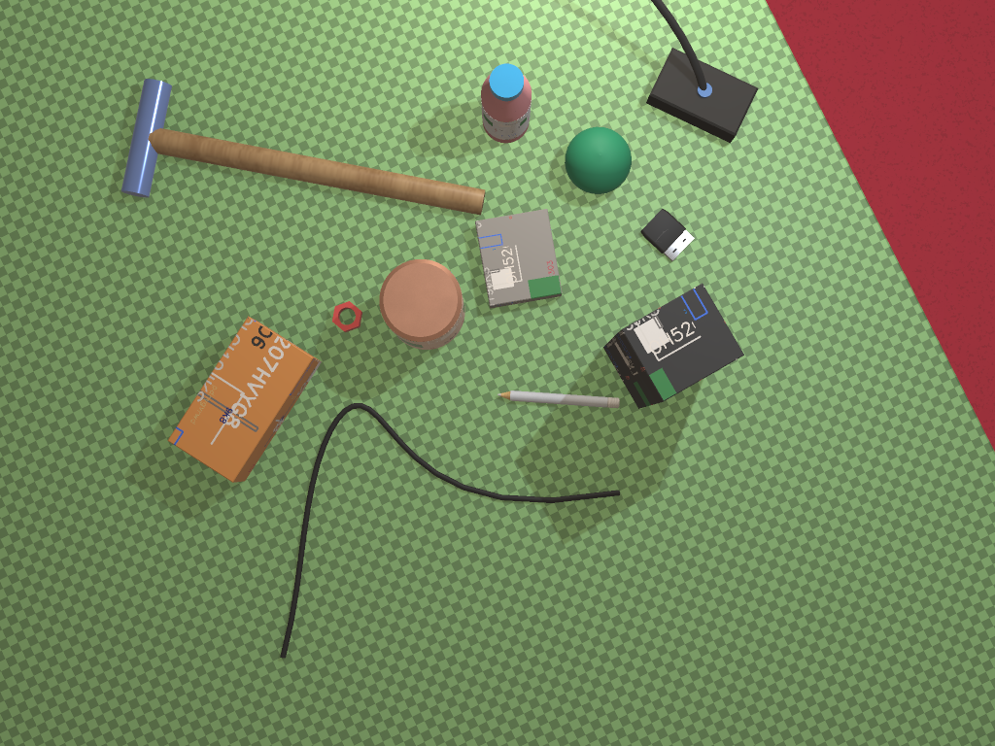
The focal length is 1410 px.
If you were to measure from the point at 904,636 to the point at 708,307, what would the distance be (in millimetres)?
418

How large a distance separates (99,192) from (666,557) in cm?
65.0

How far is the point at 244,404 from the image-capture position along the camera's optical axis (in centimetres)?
129.0

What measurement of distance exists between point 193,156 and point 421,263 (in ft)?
0.873

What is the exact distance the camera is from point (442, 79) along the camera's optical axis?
4.497 ft

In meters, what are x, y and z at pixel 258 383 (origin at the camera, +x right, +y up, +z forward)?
(-0.219, -0.009, 1.291)

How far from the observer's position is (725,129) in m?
1.333

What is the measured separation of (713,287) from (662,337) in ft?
0.747

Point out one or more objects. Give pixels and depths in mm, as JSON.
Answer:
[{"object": "can", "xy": [423, 304], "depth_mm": 1248}, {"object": "box", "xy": [672, 348], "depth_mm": 1151}]

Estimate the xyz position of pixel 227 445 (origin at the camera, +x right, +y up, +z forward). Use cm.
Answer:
(-24.7, -6.6, 128.8)

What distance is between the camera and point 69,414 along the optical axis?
1354mm

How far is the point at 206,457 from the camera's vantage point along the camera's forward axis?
50.69 inches

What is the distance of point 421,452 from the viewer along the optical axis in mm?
1351

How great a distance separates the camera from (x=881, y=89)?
7.589 feet

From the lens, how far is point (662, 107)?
135.5 cm
